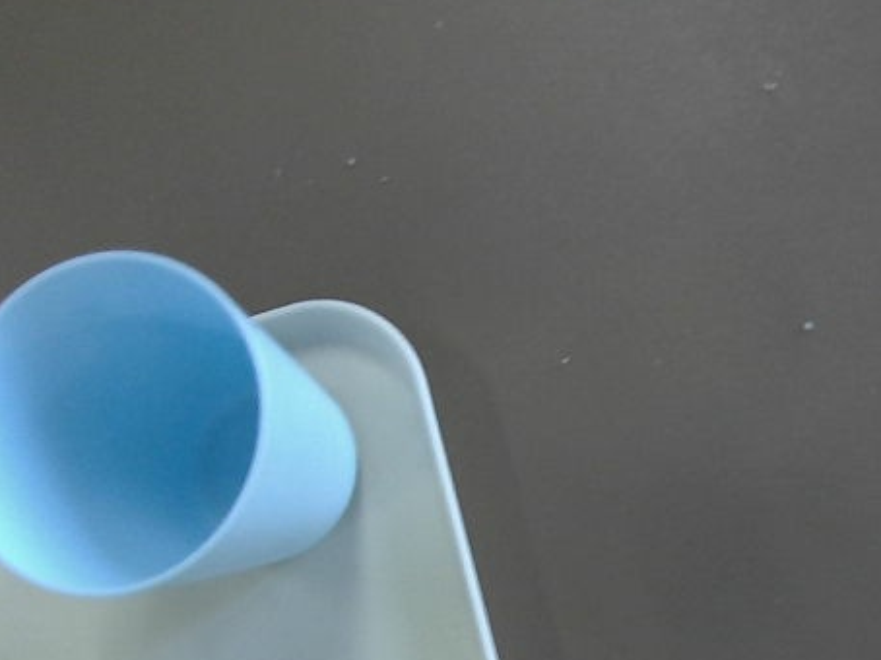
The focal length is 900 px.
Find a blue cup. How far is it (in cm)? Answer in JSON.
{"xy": [140, 445], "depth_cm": 25.6}
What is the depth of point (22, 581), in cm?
28.3
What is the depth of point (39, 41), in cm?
31.3
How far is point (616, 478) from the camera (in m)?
0.263
